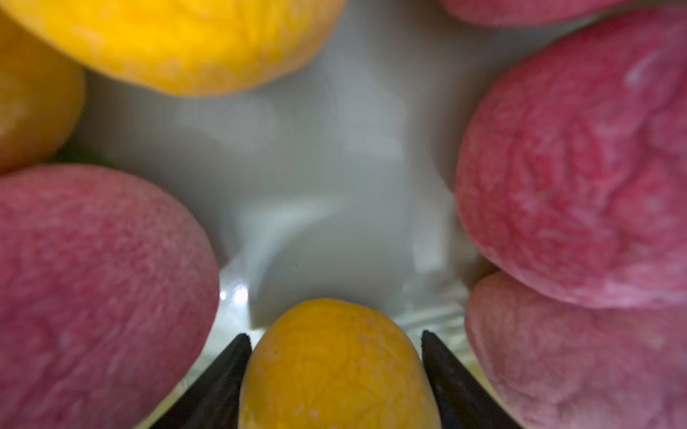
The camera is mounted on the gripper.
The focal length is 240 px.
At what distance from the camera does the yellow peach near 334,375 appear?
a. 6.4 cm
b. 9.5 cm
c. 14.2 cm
a.
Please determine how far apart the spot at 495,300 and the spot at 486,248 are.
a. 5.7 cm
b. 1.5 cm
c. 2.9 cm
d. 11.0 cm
c.
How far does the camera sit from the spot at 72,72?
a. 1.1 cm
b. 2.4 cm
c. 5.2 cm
c.
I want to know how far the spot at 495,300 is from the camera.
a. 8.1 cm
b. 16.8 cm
a.
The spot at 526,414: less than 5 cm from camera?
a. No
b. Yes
a.
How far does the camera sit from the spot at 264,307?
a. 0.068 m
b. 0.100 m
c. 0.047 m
b.
